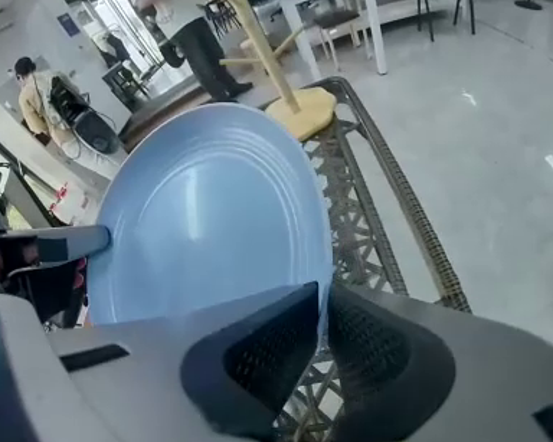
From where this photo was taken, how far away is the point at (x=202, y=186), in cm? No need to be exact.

18 centimeters.

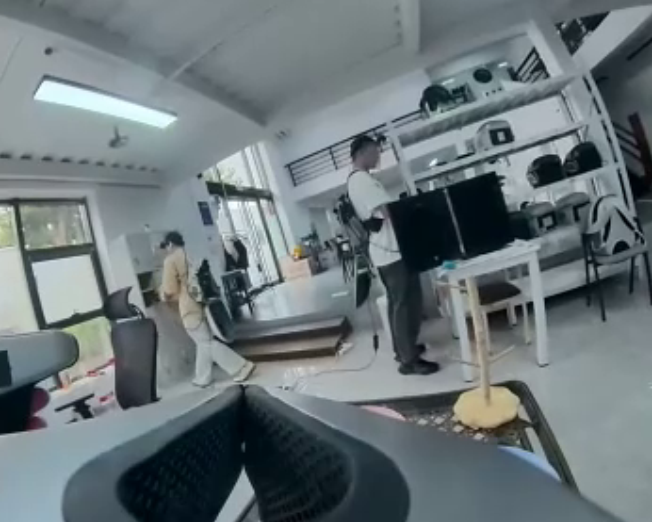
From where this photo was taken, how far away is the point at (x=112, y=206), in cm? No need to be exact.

280 centimeters.

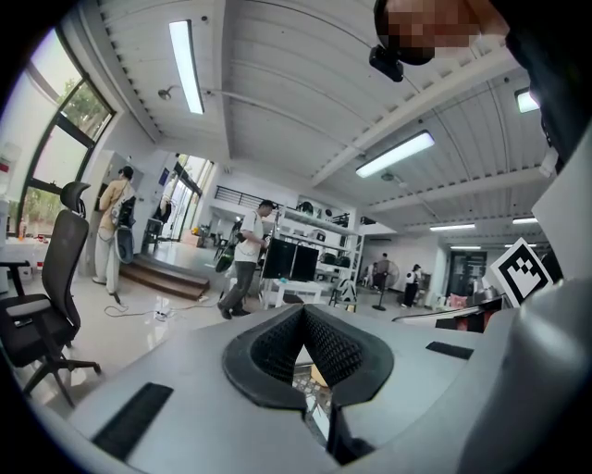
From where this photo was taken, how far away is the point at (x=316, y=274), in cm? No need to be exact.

279 centimeters.

